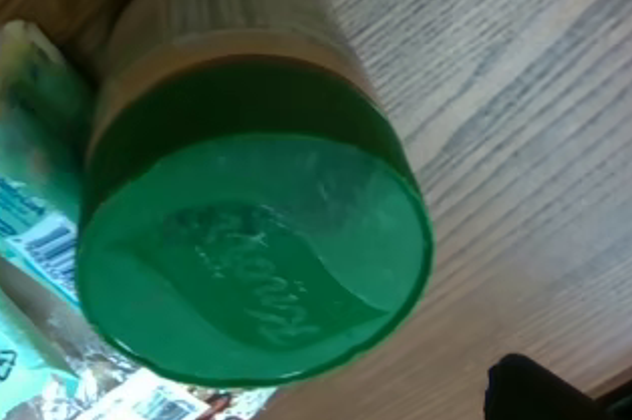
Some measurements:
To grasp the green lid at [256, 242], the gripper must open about 5.9cm.
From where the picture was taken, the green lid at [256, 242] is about 11.5cm away.
